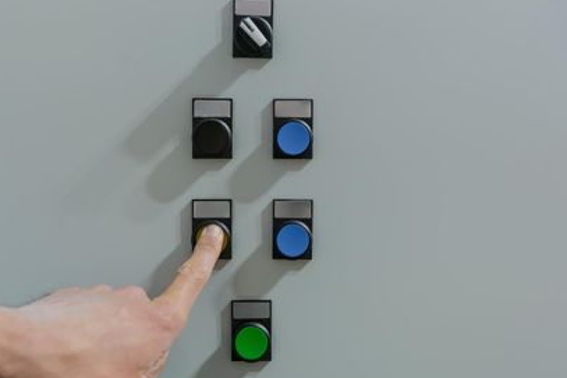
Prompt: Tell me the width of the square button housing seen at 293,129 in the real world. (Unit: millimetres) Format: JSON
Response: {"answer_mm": 29}

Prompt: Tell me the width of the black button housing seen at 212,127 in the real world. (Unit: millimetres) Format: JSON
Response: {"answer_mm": 29}

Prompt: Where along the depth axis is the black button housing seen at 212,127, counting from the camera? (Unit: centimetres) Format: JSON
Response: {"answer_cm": 74.1}

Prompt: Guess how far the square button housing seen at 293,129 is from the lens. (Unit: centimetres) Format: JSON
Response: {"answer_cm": 74.6}

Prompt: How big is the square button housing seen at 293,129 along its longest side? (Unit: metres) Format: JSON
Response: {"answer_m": 0.044}

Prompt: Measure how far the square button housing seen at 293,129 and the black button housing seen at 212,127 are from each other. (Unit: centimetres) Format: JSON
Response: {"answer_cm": 6.1}

